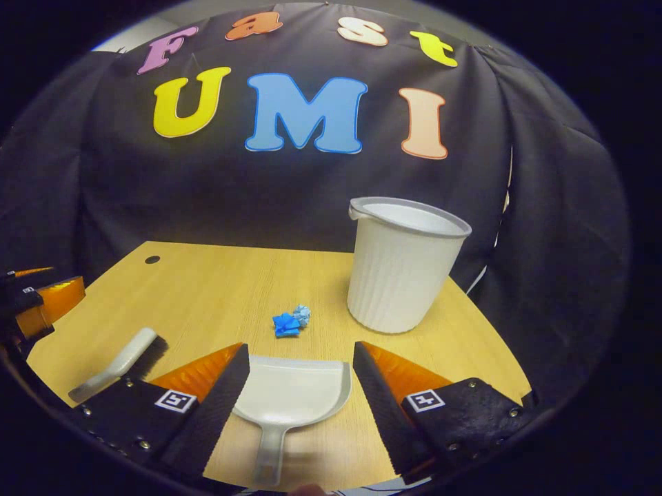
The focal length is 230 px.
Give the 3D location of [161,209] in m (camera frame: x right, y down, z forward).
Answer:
(-0.533, -0.158, 0.572)

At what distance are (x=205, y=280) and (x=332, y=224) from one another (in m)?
0.372

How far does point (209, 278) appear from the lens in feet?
1.543

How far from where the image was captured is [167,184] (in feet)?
1.765

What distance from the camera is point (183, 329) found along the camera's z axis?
0.304 m

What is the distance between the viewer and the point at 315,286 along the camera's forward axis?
481mm

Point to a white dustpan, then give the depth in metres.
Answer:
(287, 398), 0.213 metres

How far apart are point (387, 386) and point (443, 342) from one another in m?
0.320

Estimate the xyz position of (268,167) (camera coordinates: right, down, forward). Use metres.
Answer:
(-0.155, -0.245, 0.552)

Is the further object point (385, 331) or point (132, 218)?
point (132, 218)

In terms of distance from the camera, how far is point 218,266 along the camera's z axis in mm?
527

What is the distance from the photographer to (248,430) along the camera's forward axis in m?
0.162

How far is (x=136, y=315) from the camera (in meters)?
0.299

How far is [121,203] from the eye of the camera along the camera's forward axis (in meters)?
0.538

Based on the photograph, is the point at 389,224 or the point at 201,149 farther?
the point at 201,149

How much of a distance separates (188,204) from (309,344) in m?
0.570

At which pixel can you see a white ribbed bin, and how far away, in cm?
(402, 265), 29.7 cm

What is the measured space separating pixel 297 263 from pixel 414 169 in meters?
0.434

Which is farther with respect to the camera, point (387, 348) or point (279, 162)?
point (279, 162)
